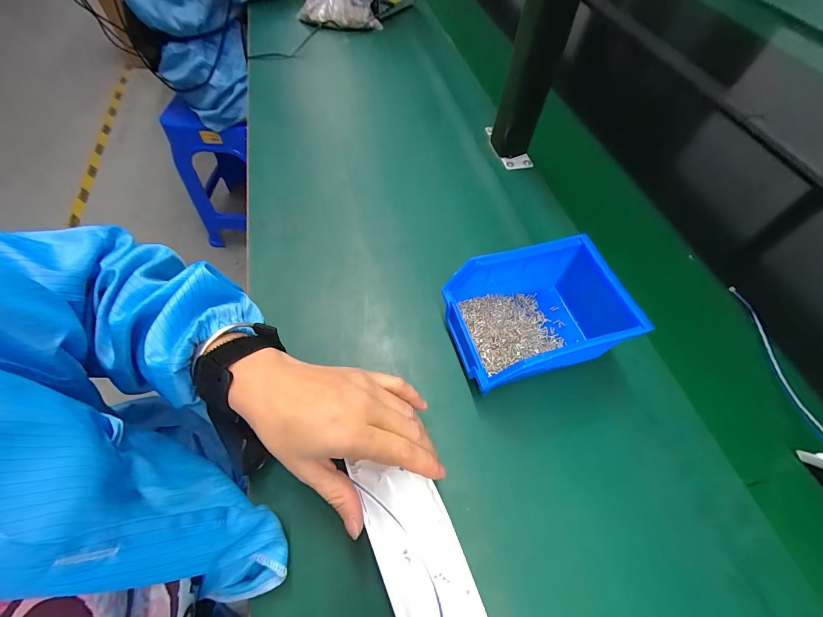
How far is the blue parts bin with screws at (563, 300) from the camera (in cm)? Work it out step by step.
Edges: (449, 334), (620, 281)
Real size ≈ 16.5 cm
Size in pixels = sqrt((620 - 449)^2 + (334 - 281)^2) = 179 px
Focal length ≈ 350 px
Depth = focal length * real size / size in pixels = 350 * 16.5 / 179 = 32.3 cm
